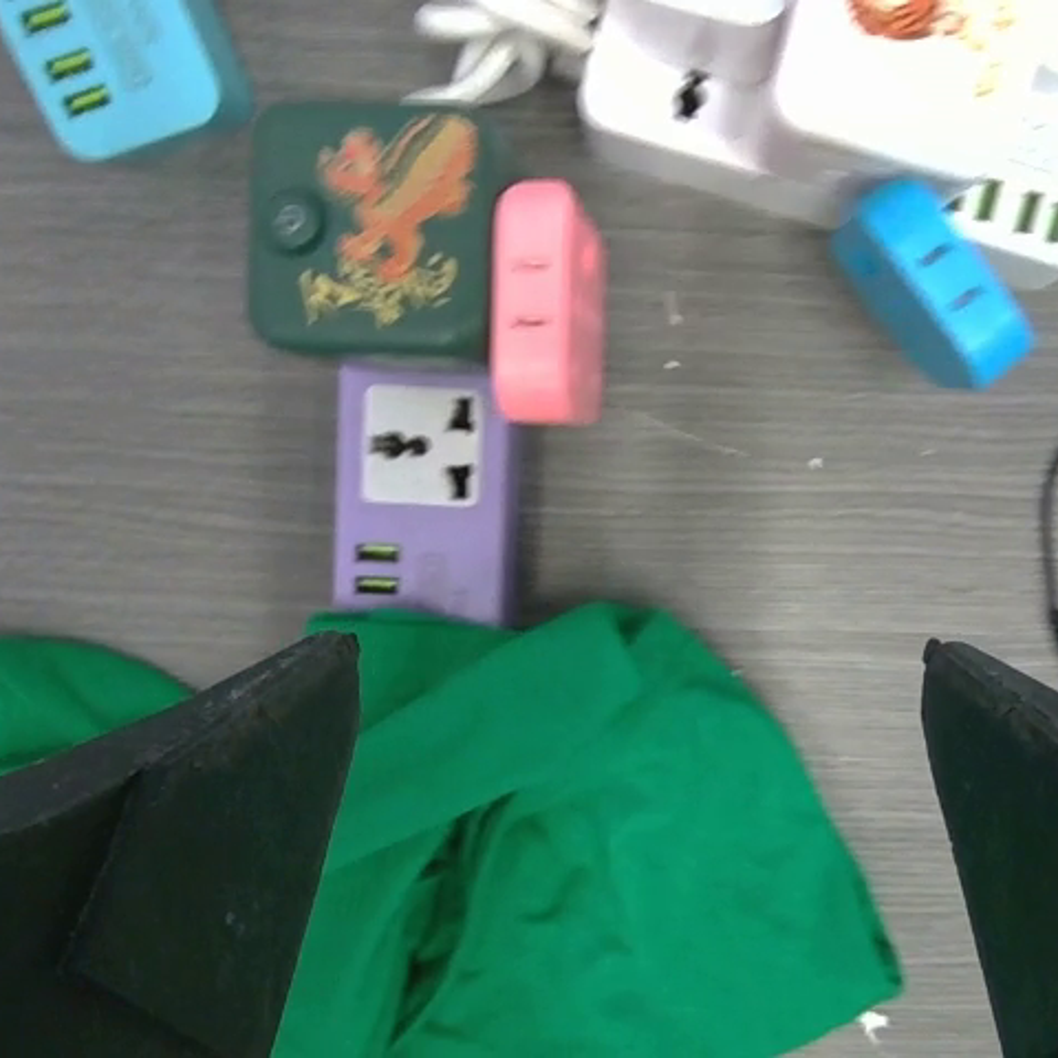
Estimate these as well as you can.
[request] Asked to hand over the left-hand one of the two as seen in the picture, which would you give, the dark green plug block located at (378, 175) or the pink adapter?
1) the dark green plug block 2) the pink adapter
[reply] 1
[request] If someone pokes the right side of the light blue USB block located at (944, 307) from the camera's perspective, does it slide farther or closer with respect to the pink adapter?
1) farther 2) closer
[reply] 2
[request] Would you need to subtract from the light blue USB block located at (944, 307)'s x-coordinate to reach the centre's x?
1) no 2) yes
[reply] 2
